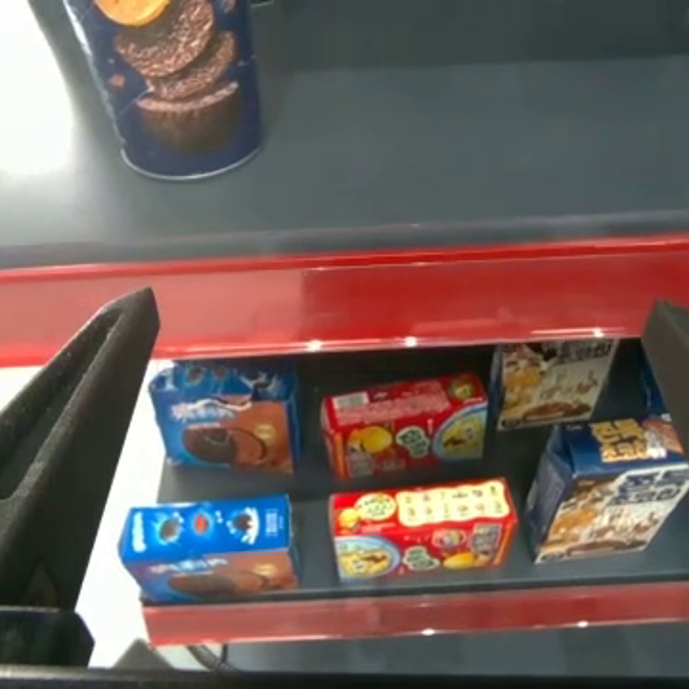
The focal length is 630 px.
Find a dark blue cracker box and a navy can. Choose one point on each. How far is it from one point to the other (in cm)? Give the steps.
Dark blue cracker box: at (207, 552), depth ≈ 47.9 cm
Navy can: at (169, 46), depth ≈ 22.8 cm
Offset across the image ≈ 26.9 cm
Depth offset = 47.9 - 22.8 = 25.1 cm
Distance = √(offset across the image² + depth offset²) = √(26.9² + 25.1²) = 36.8 cm
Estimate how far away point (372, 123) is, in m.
0.29
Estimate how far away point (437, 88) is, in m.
0.31
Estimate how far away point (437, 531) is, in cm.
49.5
